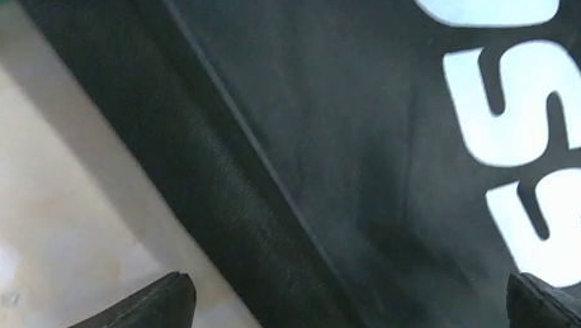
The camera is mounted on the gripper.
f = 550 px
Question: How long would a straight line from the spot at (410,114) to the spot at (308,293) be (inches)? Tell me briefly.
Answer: Around 2.2in, point to point.

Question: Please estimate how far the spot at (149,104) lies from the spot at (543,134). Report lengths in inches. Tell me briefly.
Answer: About 4.5in.

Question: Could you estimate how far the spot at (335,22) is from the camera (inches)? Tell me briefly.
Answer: Somewhere near 5.6in.

